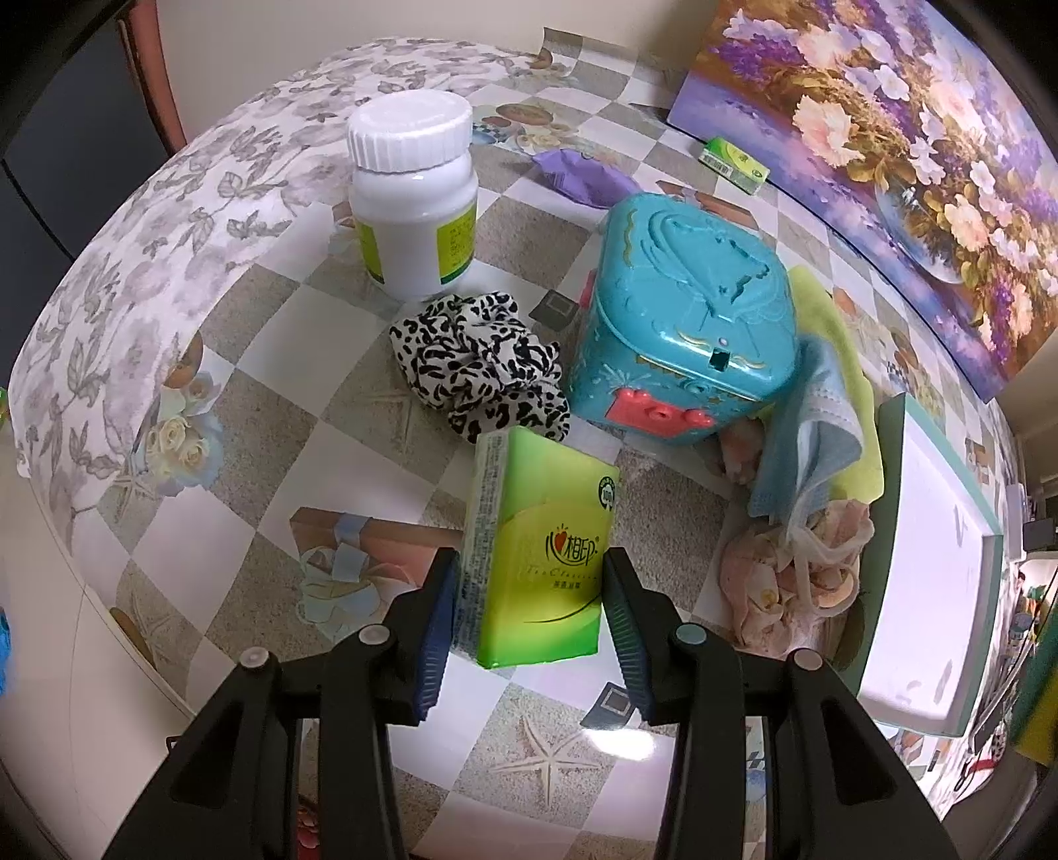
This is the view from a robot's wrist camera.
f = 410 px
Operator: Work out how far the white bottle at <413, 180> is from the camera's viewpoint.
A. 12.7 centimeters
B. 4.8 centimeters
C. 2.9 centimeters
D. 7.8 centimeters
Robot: A.
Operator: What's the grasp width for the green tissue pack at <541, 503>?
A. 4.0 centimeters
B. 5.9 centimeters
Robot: A.
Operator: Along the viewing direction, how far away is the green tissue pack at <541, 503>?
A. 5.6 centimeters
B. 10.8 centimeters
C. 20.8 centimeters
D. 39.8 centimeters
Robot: B.
